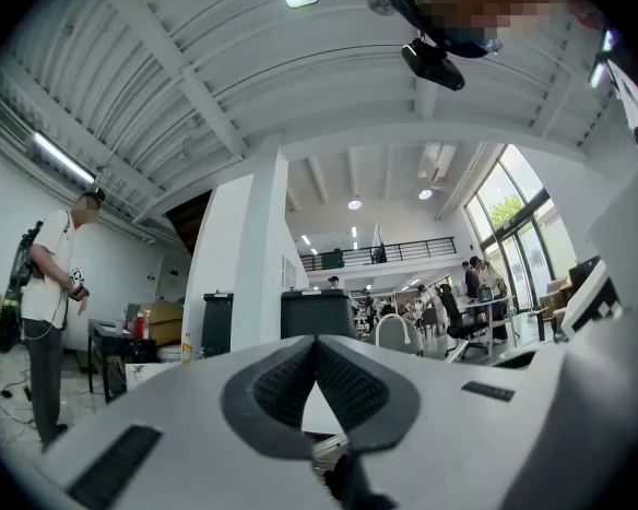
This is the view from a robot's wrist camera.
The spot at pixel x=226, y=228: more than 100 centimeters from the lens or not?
Yes.
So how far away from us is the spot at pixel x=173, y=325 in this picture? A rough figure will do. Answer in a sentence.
Seen from the camera, the spot at pixel x=173, y=325 lies at a depth of 133 centimeters.
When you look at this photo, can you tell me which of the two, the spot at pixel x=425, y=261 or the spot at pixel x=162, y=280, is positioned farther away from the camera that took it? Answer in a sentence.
Of the two, the spot at pixel x=425, y=261 and the spot at pixel x=162, y=280, the farther is the spot at pixel x=425, y=261.
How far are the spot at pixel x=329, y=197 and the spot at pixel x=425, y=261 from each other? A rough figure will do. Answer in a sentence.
Measured point to point, the spot at pixel x=329, y=197 and the spot at pixel x=425, y=261 are 486 centimeters apart.
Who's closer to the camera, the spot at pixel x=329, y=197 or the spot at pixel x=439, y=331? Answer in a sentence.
The spot at pixel x=329, y=197 and the spot at pixel x=439, y=331 differ in depth, and the closer of them is the spot at pixel x=439, y=331.
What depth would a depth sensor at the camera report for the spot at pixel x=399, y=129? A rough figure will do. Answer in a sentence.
From where the picture was taken, the spot at pixel x=399, y=129 is about 121 centimeters away.
